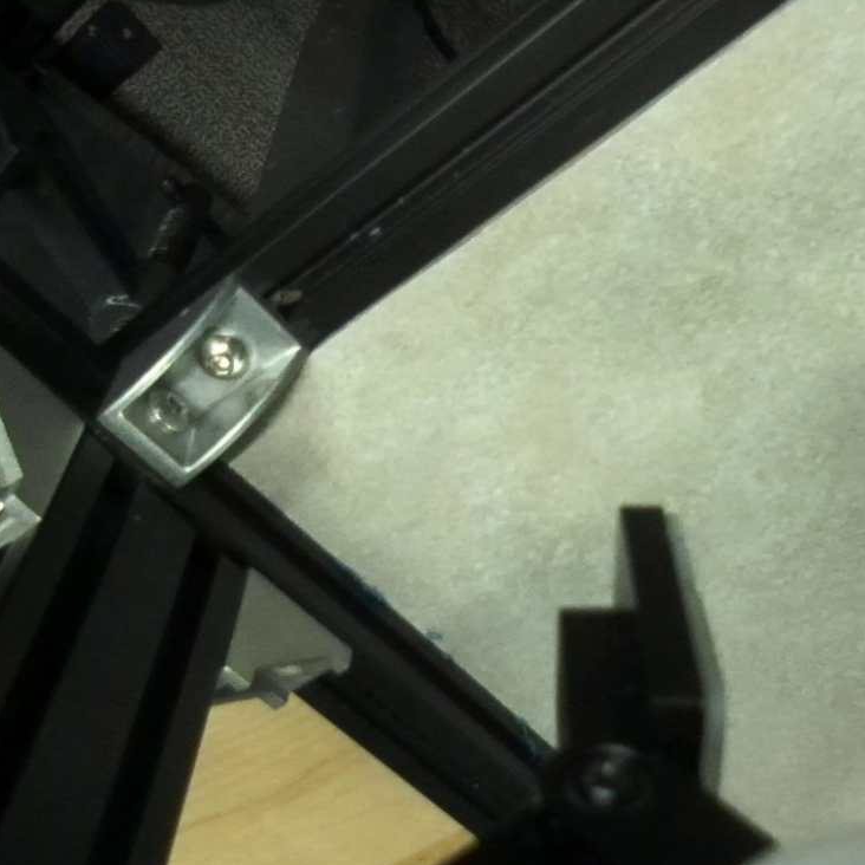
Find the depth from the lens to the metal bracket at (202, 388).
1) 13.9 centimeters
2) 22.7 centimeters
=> 2
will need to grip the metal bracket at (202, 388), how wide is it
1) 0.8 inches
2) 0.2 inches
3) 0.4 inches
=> 1
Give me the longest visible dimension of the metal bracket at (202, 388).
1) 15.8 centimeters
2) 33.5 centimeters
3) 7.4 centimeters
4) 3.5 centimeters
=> 4
